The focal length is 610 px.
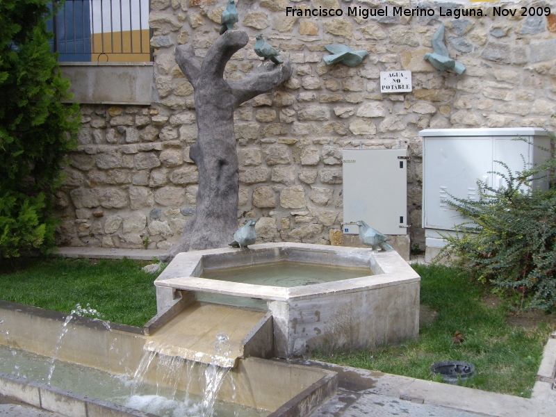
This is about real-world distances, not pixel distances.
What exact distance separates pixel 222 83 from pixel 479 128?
2.52 m

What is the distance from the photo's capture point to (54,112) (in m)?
6.58

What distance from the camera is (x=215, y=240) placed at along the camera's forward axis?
5.87 m

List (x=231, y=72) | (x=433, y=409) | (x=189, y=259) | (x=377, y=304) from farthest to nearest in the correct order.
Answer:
(x=231, y=72) > (x=189, y=259) > (x=377, y=304) > (x=433, y=409)

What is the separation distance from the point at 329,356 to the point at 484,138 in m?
3.13

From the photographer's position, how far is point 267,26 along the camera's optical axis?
7.05 metres

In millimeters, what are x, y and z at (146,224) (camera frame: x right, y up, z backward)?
(-1583, -197, -7387)

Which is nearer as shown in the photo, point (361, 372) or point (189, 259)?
point (361, 372)

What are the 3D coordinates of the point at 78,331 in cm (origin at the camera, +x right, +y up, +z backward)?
(-122, -75, -375)

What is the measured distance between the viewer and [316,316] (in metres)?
3.61

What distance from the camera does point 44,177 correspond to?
270 inches

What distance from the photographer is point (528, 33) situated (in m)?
6.40

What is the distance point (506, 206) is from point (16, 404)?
3.90 m

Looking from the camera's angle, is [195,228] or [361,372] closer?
[361,372]

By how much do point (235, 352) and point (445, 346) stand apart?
4.73 ft

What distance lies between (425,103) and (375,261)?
294 cm

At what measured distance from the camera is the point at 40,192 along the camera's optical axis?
6.73 metres

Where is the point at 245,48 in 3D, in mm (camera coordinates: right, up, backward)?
(-375, 1850, -7090)

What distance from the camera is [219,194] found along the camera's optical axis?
6.01 metres

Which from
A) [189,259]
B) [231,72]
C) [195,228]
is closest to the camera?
[189,259]

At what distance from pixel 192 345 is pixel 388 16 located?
15.7 ft

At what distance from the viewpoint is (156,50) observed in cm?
730

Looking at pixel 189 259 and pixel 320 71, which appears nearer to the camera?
pixel 189 259
